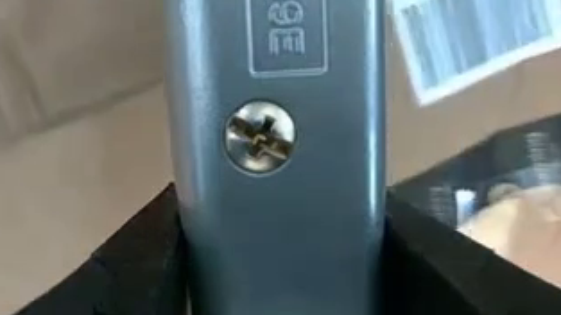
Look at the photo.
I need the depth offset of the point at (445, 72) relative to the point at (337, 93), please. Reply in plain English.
The point at (445, 72) sits 7.0 in further back.

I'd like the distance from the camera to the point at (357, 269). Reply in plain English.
About 3.1 in from the camera.

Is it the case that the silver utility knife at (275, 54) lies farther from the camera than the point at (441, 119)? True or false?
false

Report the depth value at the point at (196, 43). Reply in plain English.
Looks like 2.8 in.

